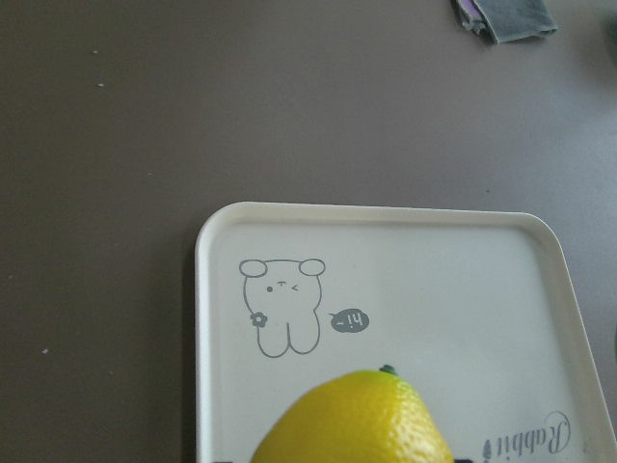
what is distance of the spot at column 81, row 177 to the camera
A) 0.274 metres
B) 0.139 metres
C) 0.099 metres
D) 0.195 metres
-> A
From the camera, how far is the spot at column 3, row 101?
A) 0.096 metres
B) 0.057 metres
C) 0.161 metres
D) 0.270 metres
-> D
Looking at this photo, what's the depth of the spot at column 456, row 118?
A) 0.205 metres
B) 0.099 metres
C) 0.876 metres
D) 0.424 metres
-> D
